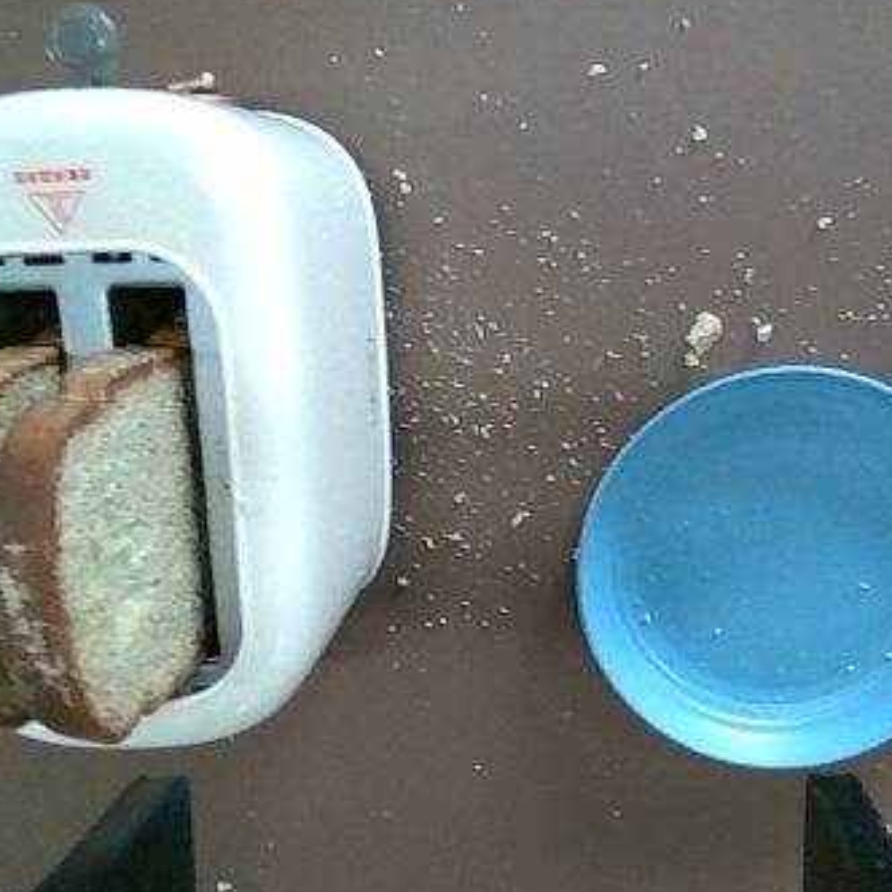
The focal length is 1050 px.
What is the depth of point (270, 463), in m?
0.337
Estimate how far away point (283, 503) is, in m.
0.343
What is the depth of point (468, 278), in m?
0.483
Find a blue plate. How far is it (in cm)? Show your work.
Position in the image: (788, 560)
Edge pixels: (788, 366), (788, 767)
Apparent size = 767 - 366 = 401 px
Real size ≈ 19.5 cm
Depth = focal length * real size / apparent size = 1050 * 19.5 / 401 = 51.1 cm
